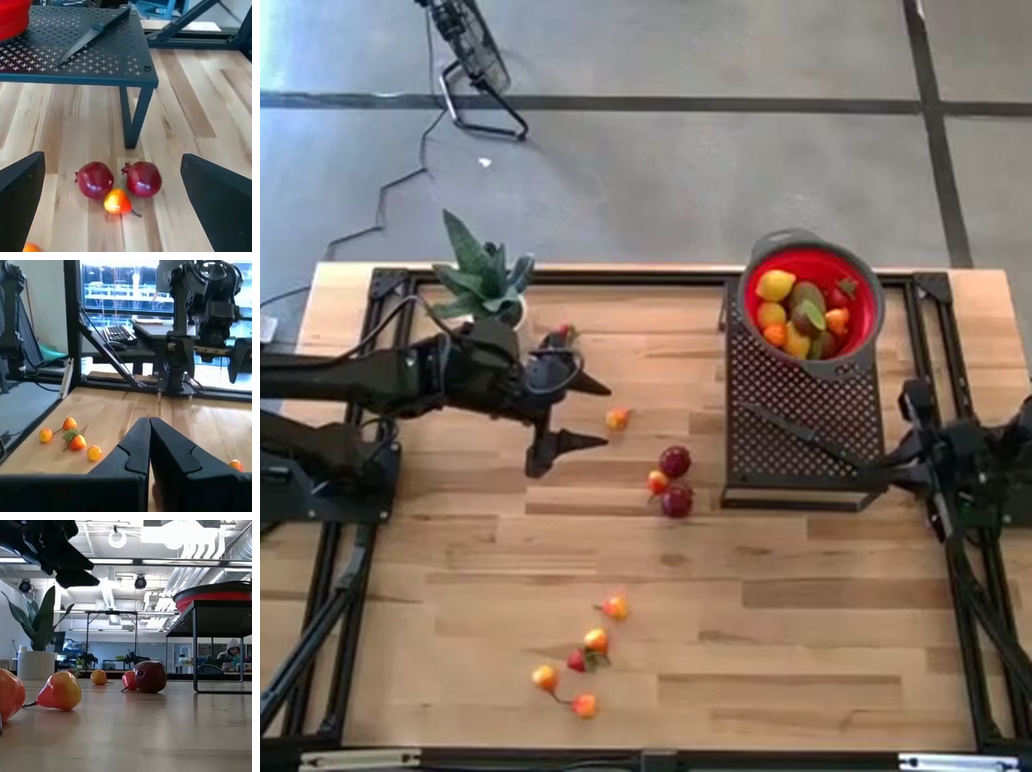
how far is the knife at column 93, row 35 in front of gripper along the direction its pointing 24.9cm
Please give the horizontal and the vertical move that line up the jaws with the knife at column 93, row 35. Left 1.3cm, up 6.9cm
